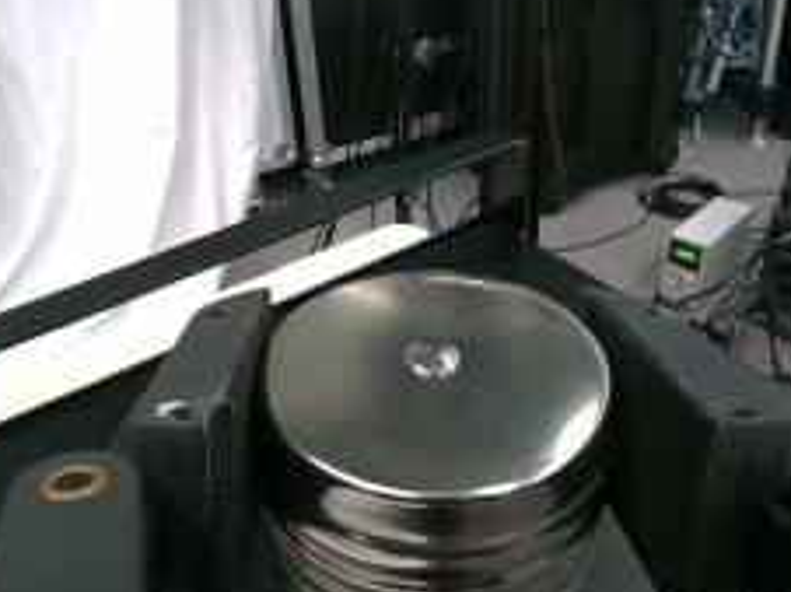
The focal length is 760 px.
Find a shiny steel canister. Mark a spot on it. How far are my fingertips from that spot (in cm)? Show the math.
Where the fingertips would meet: pixel (417, 350), depth ~ 11.2 cm
Shiny steel canister: pixel (435, 373), depth ~ 7.9 cm
Forward = object depth - fingertip depth = 7.9 - 11.2 = -3.3 cm
Right of the fingertips ~ -0.1 cm
Down from the fingertips ~ 0.0 cm
Total distance = sqrt(forward**2 + right**2 + down**2) = sqrt((-3.3)**2 + (-0.1)**2 + 0.0**2) = 3.3 cm
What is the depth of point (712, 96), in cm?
217.6
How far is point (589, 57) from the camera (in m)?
1.691
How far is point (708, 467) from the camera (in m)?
0.070
